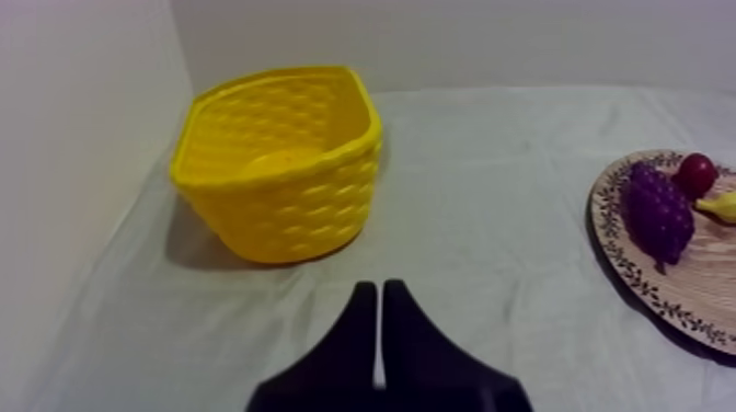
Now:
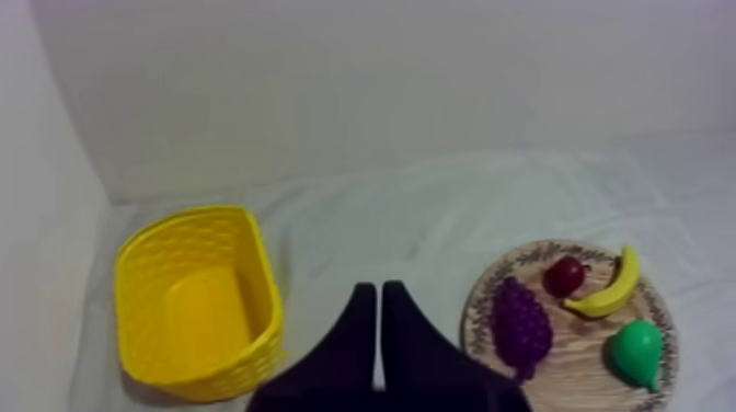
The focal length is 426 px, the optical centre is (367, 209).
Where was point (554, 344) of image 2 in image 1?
[693, 240]
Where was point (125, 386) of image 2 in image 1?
[167, 251]
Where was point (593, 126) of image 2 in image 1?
[698, 74]
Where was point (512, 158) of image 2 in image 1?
[622, 92]
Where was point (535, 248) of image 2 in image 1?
[657, 154]
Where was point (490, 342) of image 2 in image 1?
[622, 228]
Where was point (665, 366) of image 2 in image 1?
out of view
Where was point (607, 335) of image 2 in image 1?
out of view
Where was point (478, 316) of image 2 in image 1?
[605, 202]
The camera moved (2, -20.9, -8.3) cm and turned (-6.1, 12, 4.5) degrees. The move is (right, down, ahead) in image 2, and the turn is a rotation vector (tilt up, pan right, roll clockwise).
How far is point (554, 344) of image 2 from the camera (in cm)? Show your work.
In image 1: (693, 240)
Lens distortion: too large to triangulate
Estimated depth ≈ 50.3 cm
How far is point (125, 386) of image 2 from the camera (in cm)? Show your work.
In image 1: (167, 251)
Lens distortion: too large to triangulate
Estimated depth ≈ 45.7 cm
